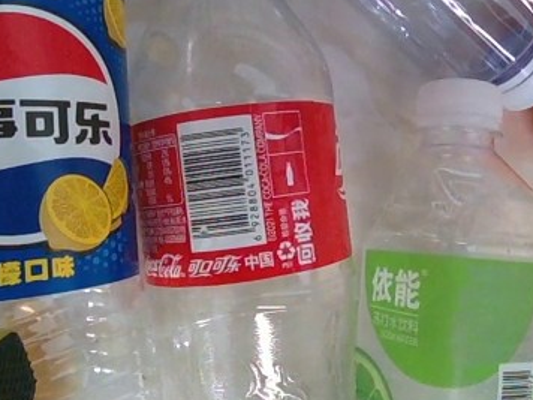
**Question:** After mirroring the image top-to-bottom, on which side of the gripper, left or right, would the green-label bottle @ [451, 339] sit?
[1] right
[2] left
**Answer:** [1]

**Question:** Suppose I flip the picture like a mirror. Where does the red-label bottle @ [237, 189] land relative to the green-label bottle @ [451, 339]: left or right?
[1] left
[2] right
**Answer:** [2]

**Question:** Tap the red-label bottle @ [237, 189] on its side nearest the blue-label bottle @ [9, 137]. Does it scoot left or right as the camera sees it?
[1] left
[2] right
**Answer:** [2]

